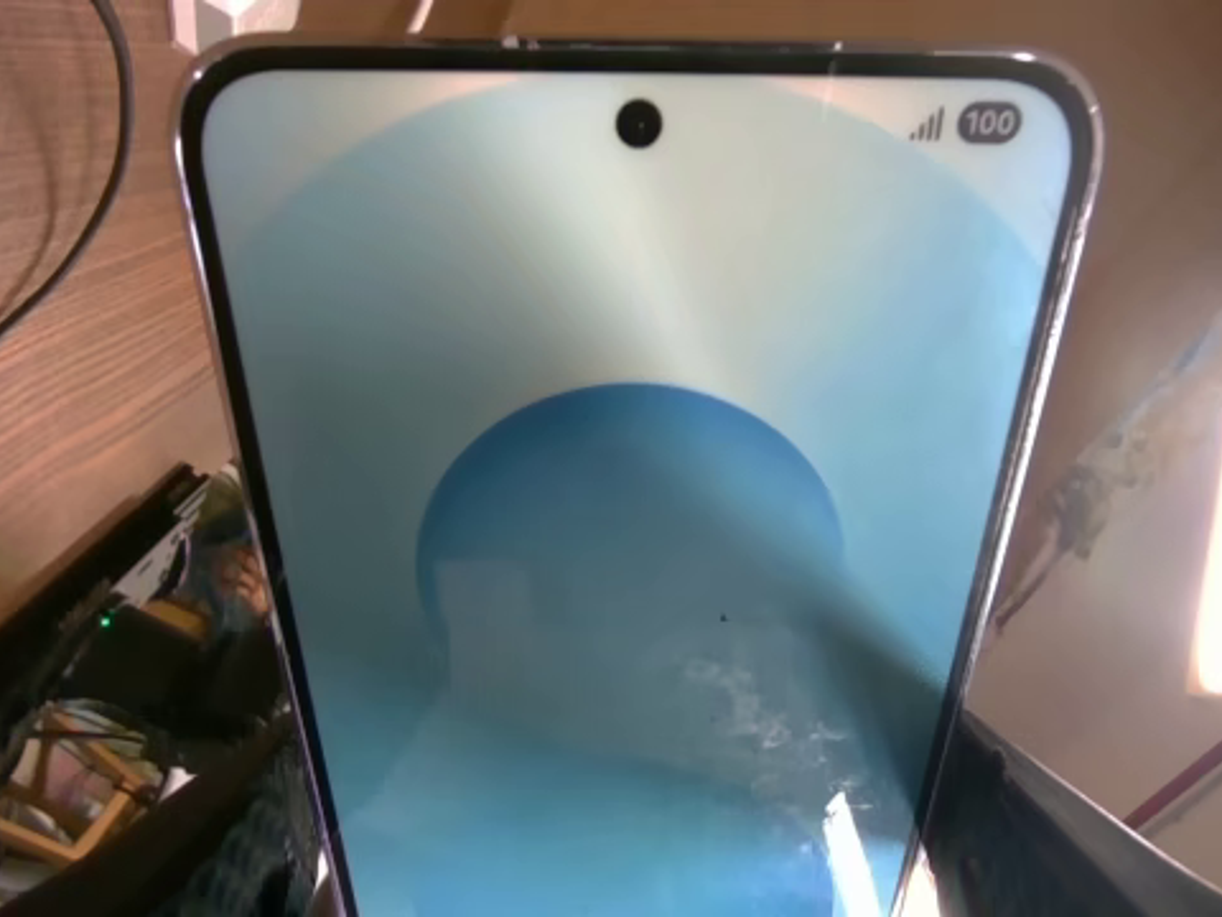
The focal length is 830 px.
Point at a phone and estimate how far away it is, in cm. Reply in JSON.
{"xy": [637, 291], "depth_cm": 6.7}
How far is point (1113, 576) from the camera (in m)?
2.382
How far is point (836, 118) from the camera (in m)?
0.061
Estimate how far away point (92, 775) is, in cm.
44.7
